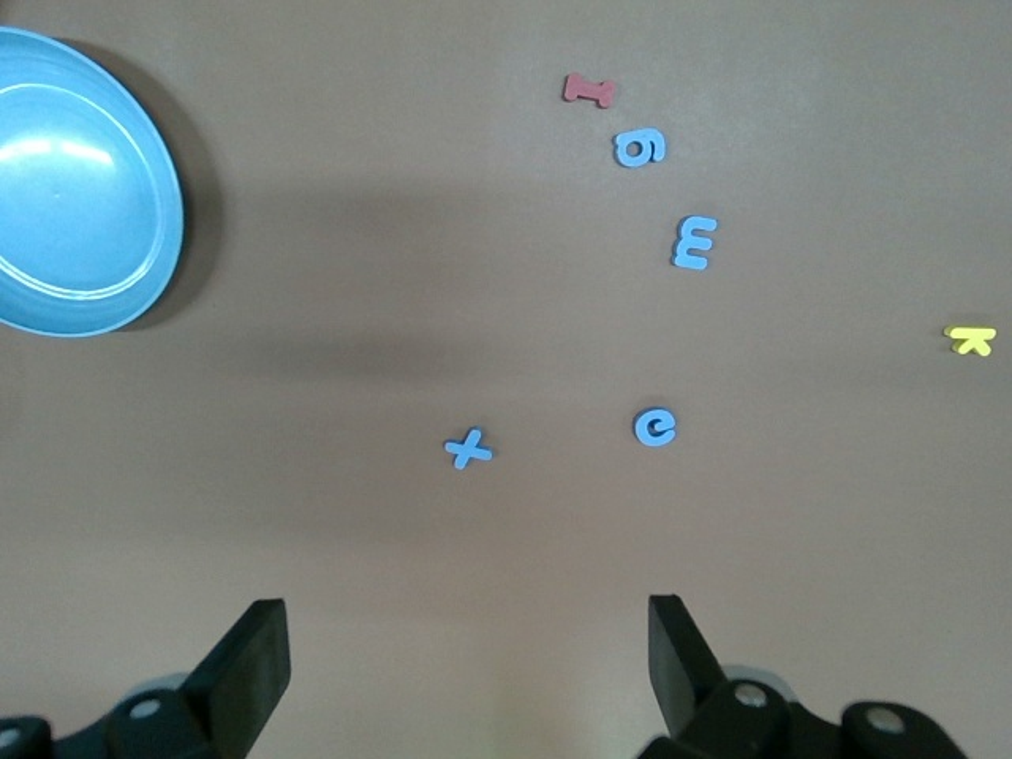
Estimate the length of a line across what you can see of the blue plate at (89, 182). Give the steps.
Real span ≈ 18.4 cm
Opposite edges: (91, 62), (91, 334)
Span in the image = 334 - 62 = 272 px
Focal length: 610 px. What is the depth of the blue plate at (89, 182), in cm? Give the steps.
Depth = focal length * real span / span in the image = 610 * 18.4 / 272 = 41.3 cm
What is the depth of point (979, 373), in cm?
47.2
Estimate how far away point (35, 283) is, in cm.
45.2
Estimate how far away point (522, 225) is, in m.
0.440
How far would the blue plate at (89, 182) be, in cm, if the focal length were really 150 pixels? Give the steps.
Depth = focal length * real span / span in the image = 150 * 18.4 / 272 = 10.1 cm
